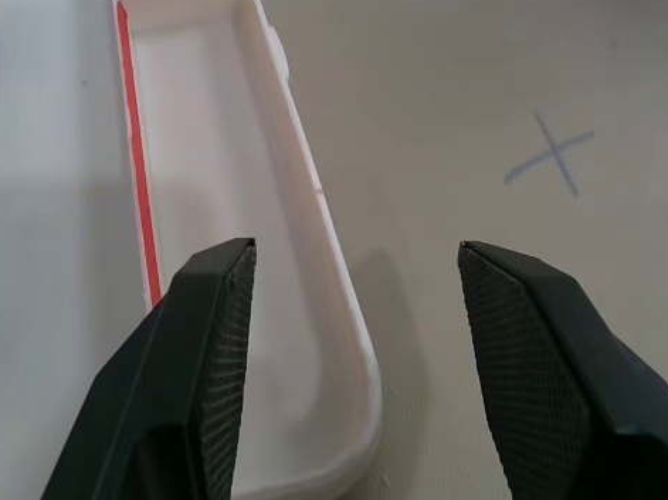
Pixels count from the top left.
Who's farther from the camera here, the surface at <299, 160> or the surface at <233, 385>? the surface at <299, 160>
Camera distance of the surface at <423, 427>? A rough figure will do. 11cm
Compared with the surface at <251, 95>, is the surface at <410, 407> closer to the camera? yes
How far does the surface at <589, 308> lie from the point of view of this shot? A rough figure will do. 7cm
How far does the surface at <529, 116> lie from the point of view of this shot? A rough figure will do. 16cm
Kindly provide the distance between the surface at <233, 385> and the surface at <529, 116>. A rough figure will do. 12cm
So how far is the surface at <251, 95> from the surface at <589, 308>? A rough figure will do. 12cm
